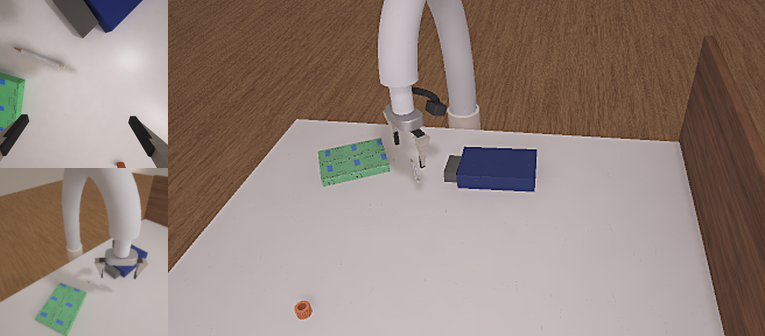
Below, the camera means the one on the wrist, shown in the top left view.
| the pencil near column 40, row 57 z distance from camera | 17.1 centimeters |
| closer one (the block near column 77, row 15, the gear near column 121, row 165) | the block |
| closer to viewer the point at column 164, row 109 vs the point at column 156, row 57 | the point at column 156, row 57 |
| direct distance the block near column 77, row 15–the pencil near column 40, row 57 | 9.6 centimeters |
